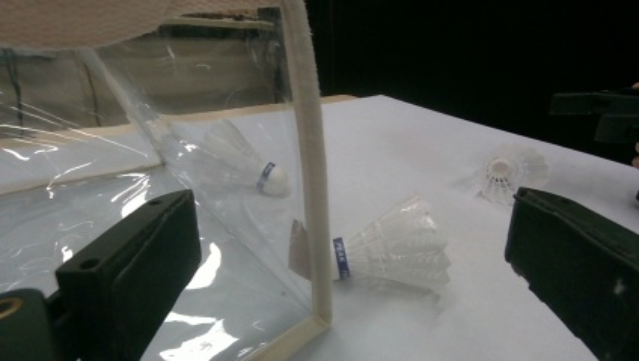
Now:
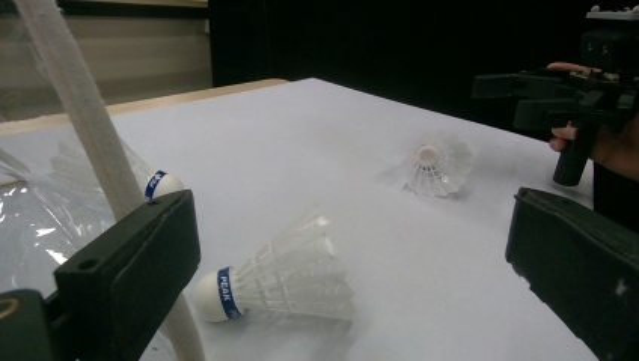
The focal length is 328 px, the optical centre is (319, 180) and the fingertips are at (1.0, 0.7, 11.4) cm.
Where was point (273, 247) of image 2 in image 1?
[380, 223]
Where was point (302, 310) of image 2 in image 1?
[401, 277]
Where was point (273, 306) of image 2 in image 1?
[377, 271]
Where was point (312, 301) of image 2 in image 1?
[413, 268]
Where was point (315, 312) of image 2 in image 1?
[413, 279]
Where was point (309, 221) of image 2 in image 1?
[412, 203]
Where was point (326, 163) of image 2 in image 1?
[402, 169]
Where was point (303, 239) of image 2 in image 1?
[408, 217]
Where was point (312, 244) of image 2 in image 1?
[416, 220]
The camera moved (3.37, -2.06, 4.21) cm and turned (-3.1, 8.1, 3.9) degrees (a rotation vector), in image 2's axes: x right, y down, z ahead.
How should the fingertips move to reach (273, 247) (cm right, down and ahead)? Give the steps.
Same point in image 1: (380, 223)
Lens distortion: small
Without the rotation = (380, 223) rotated by (3.1, -8.1, -3.9) degrees = (335, 202)
Parallax in x = 335 − 273 = 62 px
Pixels from centre = 335 − 319 = 16 px
Depth = (focal length × move right − pixels from centre × move ahead) / parallax = (328 × 3.37 − 16 × 4.21) / 62 = (1105.36 − 67.36) / 62 = 1038 / 62 = 16.7 cm
Right of the camera = (x − centre x) × depth / focal length = (273 − 319) × 16.7 / 328 = -2.3 cm
Down from the camera = (y − centre y) × depth / focal length = (247 − 180) × 16.7 / 328 = 3.4 cm
From the fingertips = (right, down, depth) − fingertips = (-2.3, 3.4, 16.7) − (1.0, 0.7, 11.4) = (-3.3, 2.7, 5.3) cm
If I closed now, would that point be between the fingertips? no
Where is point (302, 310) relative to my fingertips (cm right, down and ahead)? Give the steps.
Same point in image 1: (401, 277)
Lens distortion: small
Without the rotation = (401, 277) rotated by (3.1, -8.1, -3.9) degrees = (358, 252)
Parallax in y = 252 − 310 = -58 px
Pixels from centre = 252 − 180 = 72 px
Depth = (focal length × move down − pixels from centre × move ahead) / parallax = (328 × (-2.06) − 72 × 4.21) / (-58) = (-675.68 − 303.12) / (-58) = -978.8 / (-58) = 16.9 cm
Right of the camera = (x − centre x) × depth / focal length = (302 − 319) × 16.9 / 328 = -0.9 cm
Down from the camera = (y − centre y) × depth / focal length = (310 − 180) × 16.9 / 328 = 6.7 cm
From the fingertips = (right, down, depth) − fingertips = (-0.9, 6.7, 16.9) − (1.0, 0.7, 11.4) = (-1.9, 6.0, 5.5) cm
If I closed now, would that point be between the fingertips? no
